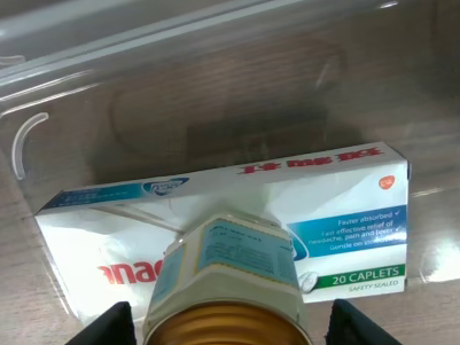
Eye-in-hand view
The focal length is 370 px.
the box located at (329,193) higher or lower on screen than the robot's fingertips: Higher
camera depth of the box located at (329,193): 11 centimetres
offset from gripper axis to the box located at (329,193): Right: 3 centimetres / up: 2 centimetres
